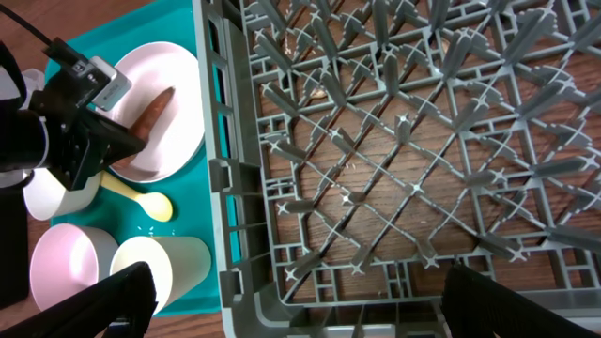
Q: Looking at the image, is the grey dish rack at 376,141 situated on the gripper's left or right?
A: My answer: right.
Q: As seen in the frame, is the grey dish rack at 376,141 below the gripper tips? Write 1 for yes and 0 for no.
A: 0.
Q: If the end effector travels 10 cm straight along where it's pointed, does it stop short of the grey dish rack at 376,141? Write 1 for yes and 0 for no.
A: 1
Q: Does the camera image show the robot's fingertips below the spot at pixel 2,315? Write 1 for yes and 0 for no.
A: 0.
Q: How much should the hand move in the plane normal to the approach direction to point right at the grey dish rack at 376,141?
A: It's 7.9 cm right and 3.5 cm down.
